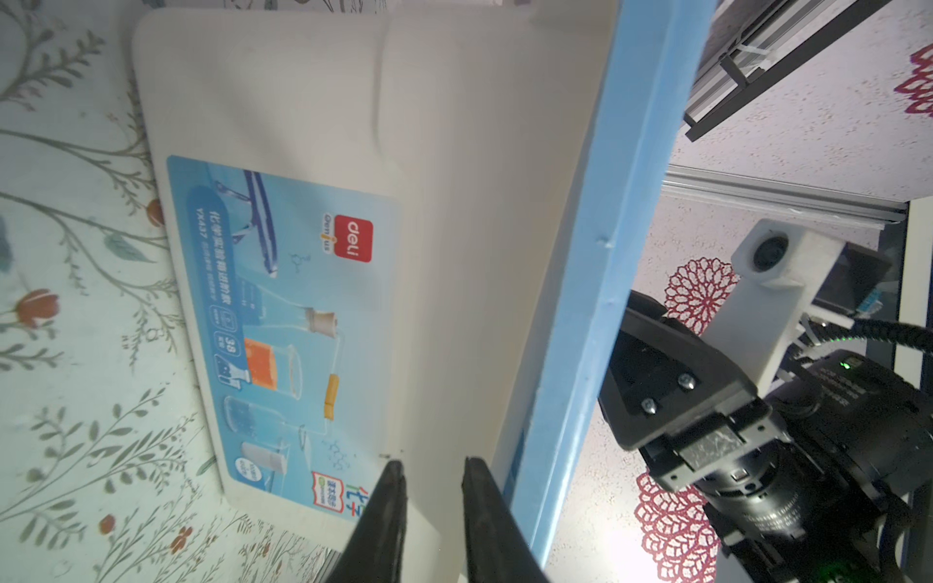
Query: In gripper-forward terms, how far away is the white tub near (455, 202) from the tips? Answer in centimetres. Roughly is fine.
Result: Looks like 5cm.
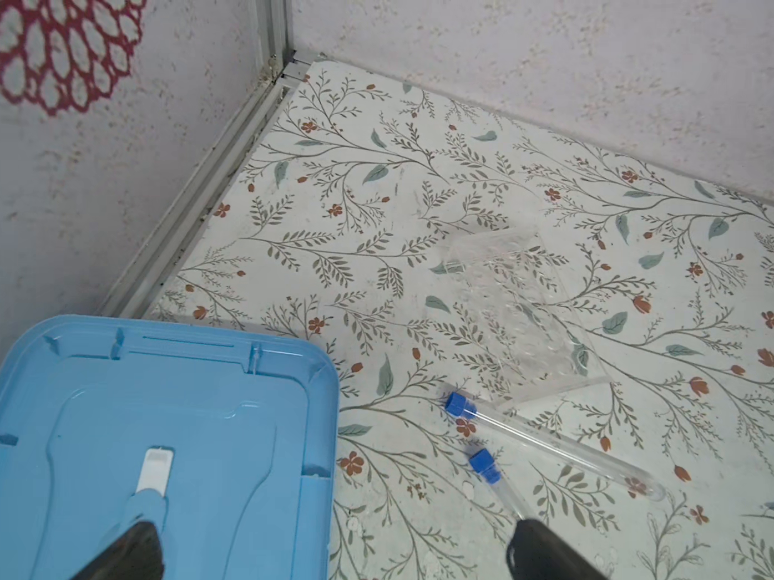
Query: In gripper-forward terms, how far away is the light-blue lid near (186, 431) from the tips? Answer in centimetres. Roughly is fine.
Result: Looks like 15cm.
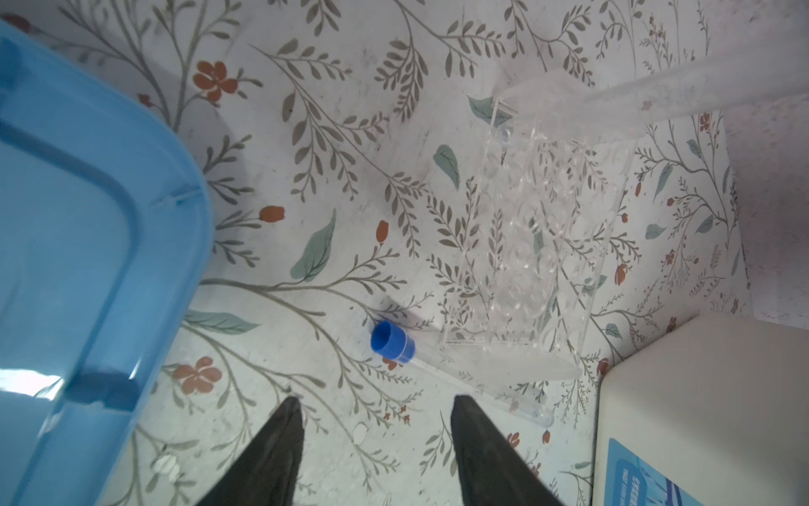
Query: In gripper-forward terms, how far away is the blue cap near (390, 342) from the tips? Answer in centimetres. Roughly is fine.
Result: Looks like 4cm.
